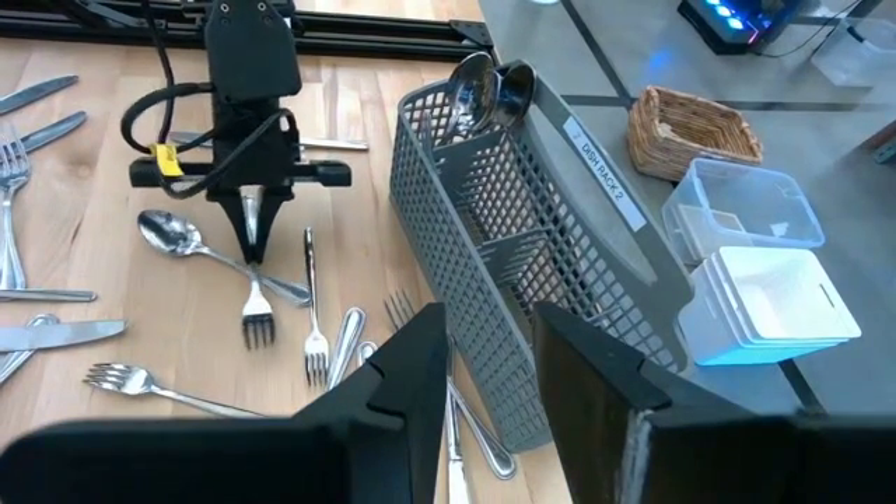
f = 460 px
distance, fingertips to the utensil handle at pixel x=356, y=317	34.6 cm
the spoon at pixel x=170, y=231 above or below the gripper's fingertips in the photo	Above
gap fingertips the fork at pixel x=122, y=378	38.7 cm
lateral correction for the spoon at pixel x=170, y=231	Left
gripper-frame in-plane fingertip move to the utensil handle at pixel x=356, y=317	Left 9.8 cm and down 15.9 cm
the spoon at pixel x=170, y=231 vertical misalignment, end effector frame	Down 8.1 cm
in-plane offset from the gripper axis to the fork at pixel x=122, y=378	Left 27.6 cm and down 17.2 cm
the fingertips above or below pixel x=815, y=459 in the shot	Above
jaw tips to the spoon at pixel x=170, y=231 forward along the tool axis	31.6 cm
